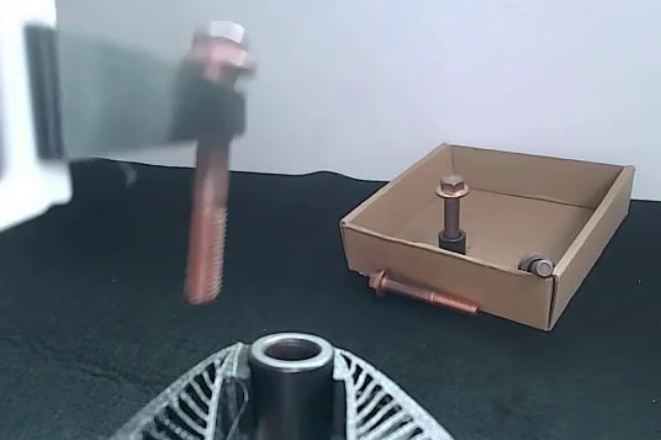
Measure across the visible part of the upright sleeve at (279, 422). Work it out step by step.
True size: about 1.9 cm
Endpoints: (249, 423), (331, 422)
Apparent size = sqrt((331 - 249)^2 + (423 - 422)^2) = 82 px
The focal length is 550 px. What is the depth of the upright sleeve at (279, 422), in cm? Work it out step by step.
Distance = focal length * true size / apparent size = 550 * 1.9 / 82 = 12.7 cm
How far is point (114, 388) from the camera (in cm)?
36.2
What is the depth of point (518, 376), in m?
0.32
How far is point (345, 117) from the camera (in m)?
0.60
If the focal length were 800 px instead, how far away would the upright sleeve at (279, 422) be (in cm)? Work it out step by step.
Distance = focal length * true size / apparent size = 800 * 1.9 / 82 = 18.5 cm
